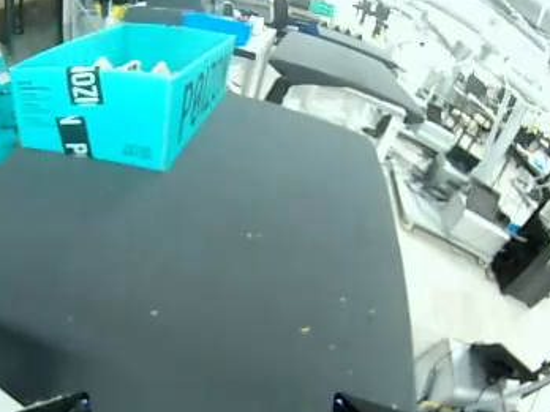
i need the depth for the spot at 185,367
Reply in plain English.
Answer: Roughly 0.278 meters.
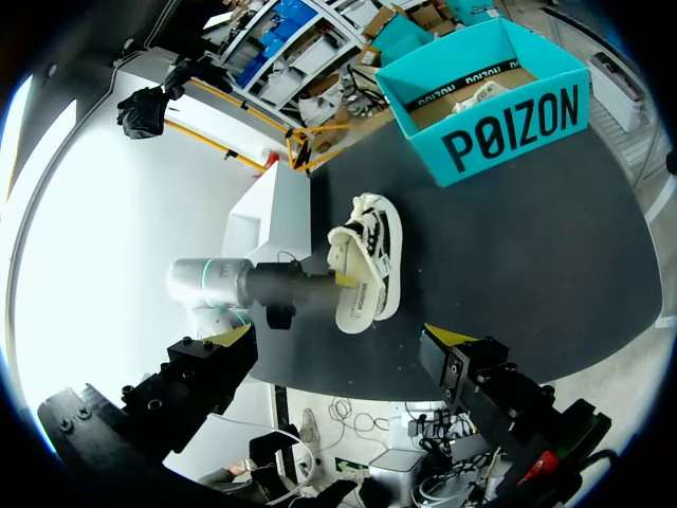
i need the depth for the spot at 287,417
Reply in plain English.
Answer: Roughly 1.522 meters.
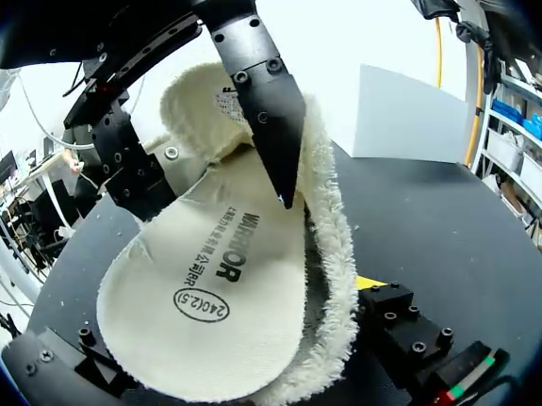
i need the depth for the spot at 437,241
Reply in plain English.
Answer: Roughly 0.131 meters.
